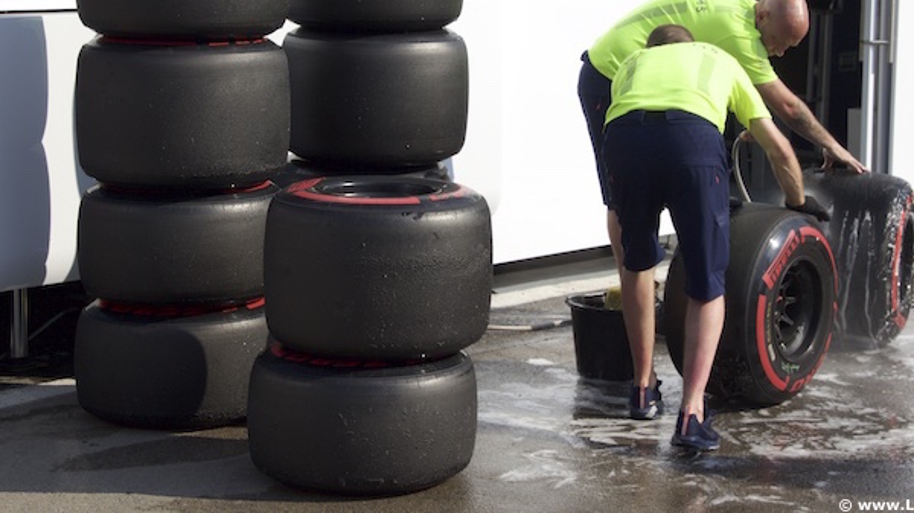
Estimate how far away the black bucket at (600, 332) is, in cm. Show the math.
Opposite edges: (593, 292), (606, 382)
Real span ≈ 38.2 cm
Apparent span = √((606 − 593)² + (382 − 292)²) = 91 px
Focal length ≈ 1600 px
Depth = focal length × real span ÷ apparent span = 1600 × 38.2 ÷ 91 = 671.6 cm
